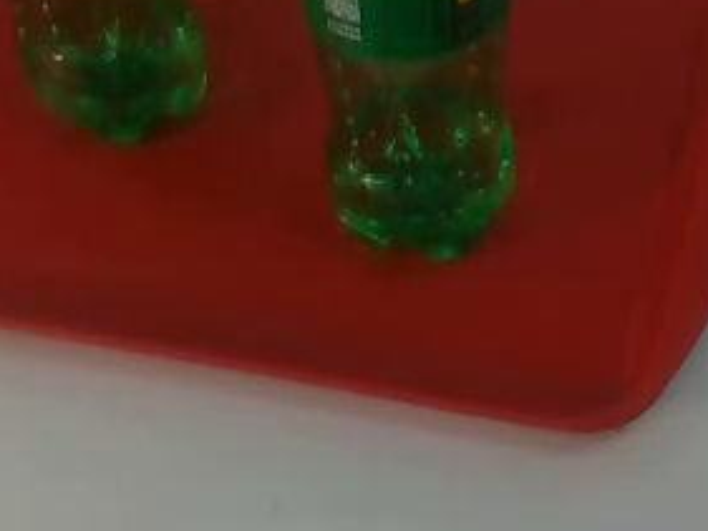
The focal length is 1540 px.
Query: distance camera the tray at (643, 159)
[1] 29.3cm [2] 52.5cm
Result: [2] 52.5cm
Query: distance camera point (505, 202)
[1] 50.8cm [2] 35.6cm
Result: [1] 50.8cm
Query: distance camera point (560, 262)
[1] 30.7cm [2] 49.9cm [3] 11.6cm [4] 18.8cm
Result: [2] 49.9cm
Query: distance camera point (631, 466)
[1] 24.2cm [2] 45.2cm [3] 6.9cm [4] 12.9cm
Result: [2] 45.2cm
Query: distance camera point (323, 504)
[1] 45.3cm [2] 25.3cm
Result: [1] 45.3cm
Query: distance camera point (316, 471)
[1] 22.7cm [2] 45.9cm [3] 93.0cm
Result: [2] 45.9cm
